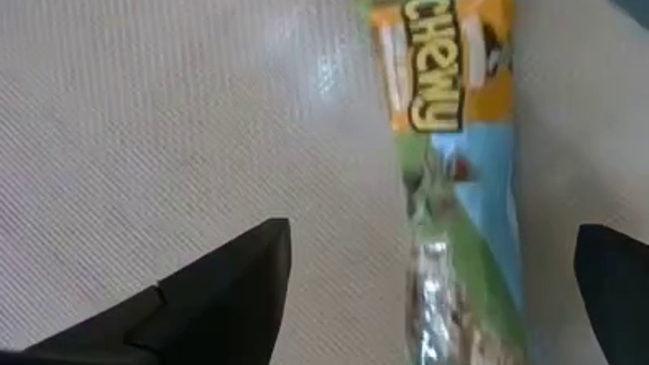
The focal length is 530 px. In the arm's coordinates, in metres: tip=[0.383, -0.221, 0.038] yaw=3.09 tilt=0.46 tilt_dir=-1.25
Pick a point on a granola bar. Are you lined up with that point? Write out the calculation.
Granola bar: at (460, 186)
Going straight down, the gripper lands at: (452, 243)
Offset right in the image ≈ 0.002 m
Offset up in the image ≈ 0.013 m
Image right, in the arm's axes = (cos(yaw), sin(yaw)) = (cos(3.09), sin(3.09)) = (-0.999, 0.052)
Image up, in the arm's axes = (-sin(yaw), cos(yaw)) = (-0.052, -0.999)
Move = offset right × image right + offset up × image up = 0.002 × (-0.999, 0.052) + 0.013 × (-0.052, -0.999) = (-0.003, -0.013) m
Goal = tip + move = (0.383, -0.221) + (-0.003, -0.013) = (0.380, -0.234) m
Length of the move = √((-0.003)² + (-0.013)²) = 0.013 m
Lined up (within 0.02 m)? 0.013 < 0.02, so yes
